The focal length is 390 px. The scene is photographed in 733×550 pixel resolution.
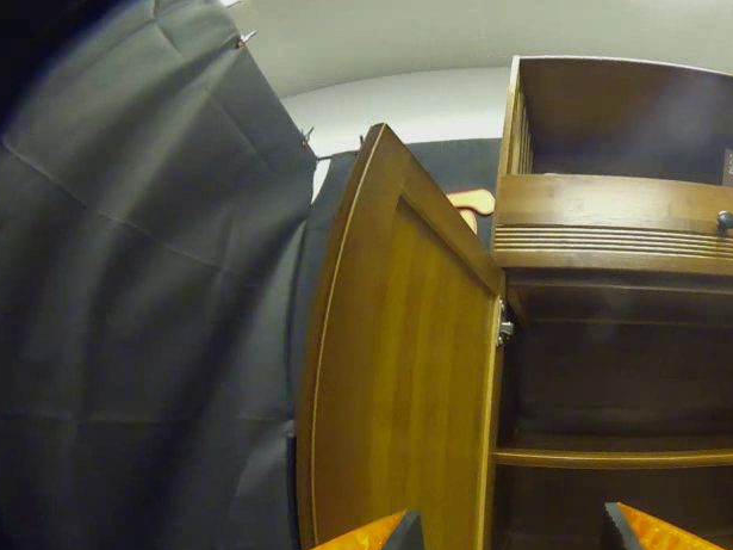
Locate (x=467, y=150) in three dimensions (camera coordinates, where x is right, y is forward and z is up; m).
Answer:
(0.290, 1.148, 0.461)

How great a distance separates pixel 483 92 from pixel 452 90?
0.202 metres

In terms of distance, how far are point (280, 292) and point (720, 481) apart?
1.184 metres

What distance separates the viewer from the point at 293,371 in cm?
99.8

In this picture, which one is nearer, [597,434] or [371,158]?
[371,158]

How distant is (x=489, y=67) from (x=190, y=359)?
8.155ft

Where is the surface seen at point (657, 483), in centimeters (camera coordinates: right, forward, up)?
(51.5, 44.9, -43.9)

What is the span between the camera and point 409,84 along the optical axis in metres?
2.261

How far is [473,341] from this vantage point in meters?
0.325

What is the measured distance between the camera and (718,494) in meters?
0.372

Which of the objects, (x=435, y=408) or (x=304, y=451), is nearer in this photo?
(x=304, y=451)

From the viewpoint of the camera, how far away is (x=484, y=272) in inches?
13.45

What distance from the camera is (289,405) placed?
95.1 centimetres

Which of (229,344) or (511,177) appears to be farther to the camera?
(229,344)

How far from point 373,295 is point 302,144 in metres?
1.184

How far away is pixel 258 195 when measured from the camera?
103.1cm

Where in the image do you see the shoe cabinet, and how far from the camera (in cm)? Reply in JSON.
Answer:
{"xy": [685, 263], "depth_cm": 30.6}

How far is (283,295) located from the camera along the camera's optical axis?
1058 mm
